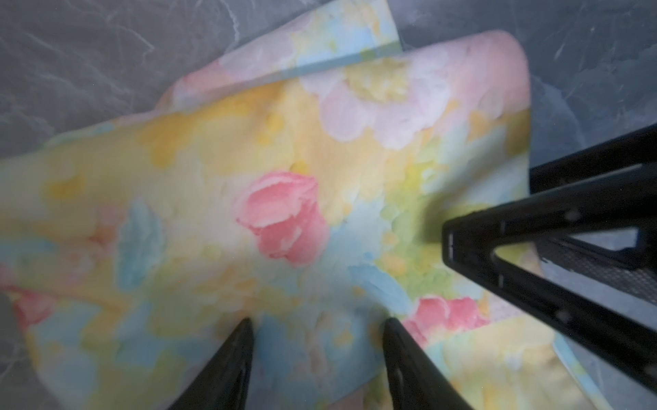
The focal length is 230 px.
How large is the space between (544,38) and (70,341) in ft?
0.86

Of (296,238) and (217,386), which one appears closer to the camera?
(217,386)

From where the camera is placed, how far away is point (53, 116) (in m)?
0.10

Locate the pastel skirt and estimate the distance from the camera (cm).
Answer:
[284,213], 8.7 cm

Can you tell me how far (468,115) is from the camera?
0.09 m

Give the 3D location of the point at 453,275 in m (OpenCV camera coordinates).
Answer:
(0.057, 0.030, 0.098)

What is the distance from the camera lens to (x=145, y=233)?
0.09m

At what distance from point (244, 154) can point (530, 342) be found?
0.15 meters

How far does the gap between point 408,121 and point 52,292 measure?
0.465ft

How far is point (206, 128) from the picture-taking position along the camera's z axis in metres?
0.08

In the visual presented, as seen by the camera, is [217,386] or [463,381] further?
[463,381]

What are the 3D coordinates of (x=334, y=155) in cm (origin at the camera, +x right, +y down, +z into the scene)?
(0.5, -1.6, 8.5)

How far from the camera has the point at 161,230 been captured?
0.279 feet

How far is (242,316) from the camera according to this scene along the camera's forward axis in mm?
91

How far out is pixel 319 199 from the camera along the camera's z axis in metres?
0.09

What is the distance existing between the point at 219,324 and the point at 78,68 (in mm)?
117

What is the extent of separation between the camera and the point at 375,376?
0.10 meters
